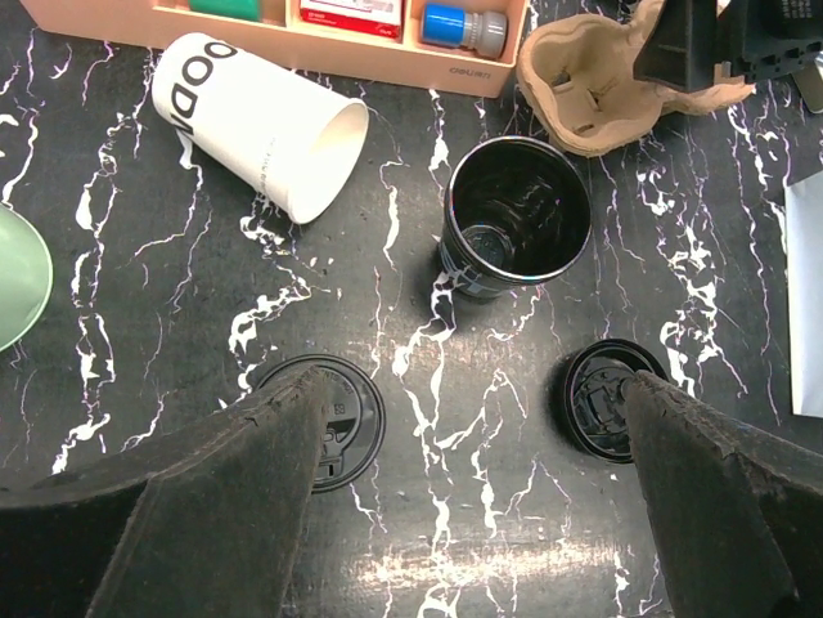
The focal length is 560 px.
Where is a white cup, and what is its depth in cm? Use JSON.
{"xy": [283, 129], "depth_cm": 31.9}
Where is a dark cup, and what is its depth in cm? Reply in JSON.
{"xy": [518, 213], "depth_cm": 38.7}
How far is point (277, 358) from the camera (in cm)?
36.9
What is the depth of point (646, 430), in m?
0.131
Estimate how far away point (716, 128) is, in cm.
50.7
